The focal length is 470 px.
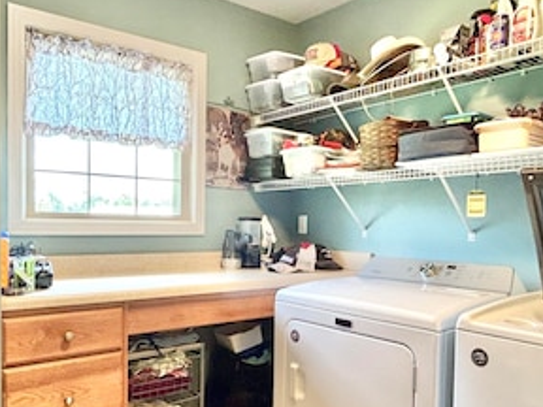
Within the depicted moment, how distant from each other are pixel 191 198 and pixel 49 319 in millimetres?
1213

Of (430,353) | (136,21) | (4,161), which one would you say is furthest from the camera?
(136,21)

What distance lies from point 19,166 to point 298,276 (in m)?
1.43

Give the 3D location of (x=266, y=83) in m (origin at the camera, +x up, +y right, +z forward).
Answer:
(0.65, -0.03, 2.74)

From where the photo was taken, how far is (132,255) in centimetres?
242

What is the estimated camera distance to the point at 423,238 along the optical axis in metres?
2.34

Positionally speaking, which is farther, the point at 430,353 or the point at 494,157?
the point at 494,157

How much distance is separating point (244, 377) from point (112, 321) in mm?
1018

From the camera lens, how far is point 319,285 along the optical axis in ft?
6.61

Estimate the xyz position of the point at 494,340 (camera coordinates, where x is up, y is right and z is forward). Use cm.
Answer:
(-39, 62, 129)

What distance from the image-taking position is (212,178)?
275cm

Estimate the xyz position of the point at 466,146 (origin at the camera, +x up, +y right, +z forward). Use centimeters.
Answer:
(20, 73, 183)

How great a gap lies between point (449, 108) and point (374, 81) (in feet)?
1.26

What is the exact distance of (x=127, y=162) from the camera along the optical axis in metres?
2.54

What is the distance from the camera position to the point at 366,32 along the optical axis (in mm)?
2731

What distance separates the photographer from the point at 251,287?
213cm

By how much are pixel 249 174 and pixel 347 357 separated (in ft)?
4.81

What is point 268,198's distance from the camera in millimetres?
3012

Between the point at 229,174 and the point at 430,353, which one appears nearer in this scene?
the point at 430,353

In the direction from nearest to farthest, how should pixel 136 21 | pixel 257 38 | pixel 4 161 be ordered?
pixel 4 161 < pixel 136 21 < pixel 257 38

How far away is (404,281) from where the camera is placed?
2247 mm

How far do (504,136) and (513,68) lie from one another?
0.43 m

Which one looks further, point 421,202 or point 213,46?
point 213,46
